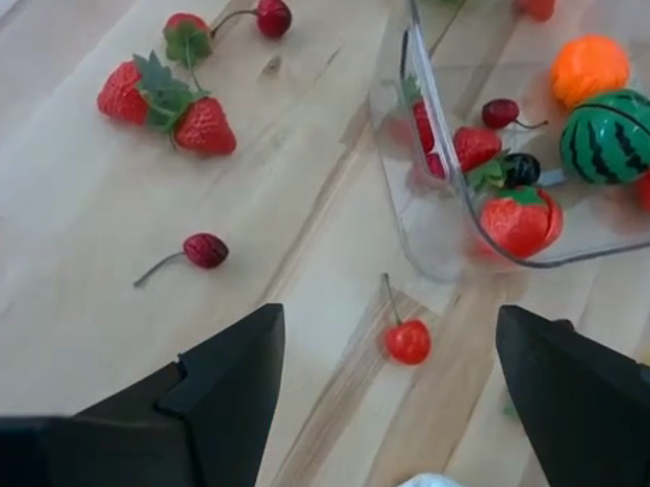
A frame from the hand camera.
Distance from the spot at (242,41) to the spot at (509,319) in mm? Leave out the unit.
267
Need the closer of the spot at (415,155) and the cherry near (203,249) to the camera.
cherry near (203,249)
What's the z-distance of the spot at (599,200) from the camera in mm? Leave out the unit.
320
